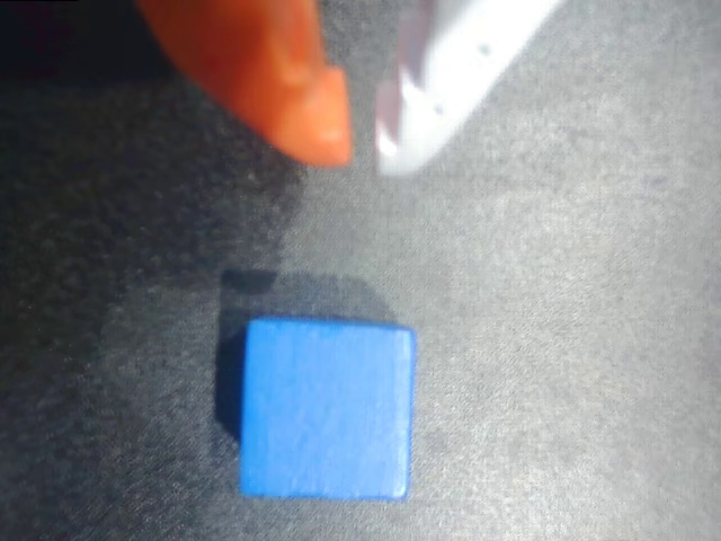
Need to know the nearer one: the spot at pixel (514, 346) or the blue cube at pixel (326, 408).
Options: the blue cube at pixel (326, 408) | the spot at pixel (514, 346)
the blue cube at pixel (326, 408)
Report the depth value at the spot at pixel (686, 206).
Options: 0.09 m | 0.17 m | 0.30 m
0.17 m
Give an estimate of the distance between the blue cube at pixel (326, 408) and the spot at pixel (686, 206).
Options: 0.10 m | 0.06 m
0.10 m
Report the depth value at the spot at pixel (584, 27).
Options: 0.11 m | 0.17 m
0.17 m
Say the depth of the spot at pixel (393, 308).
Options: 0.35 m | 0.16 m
0.16 m
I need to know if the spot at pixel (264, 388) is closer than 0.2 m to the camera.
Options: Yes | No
Yes
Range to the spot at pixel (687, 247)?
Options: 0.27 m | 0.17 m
0.17 m
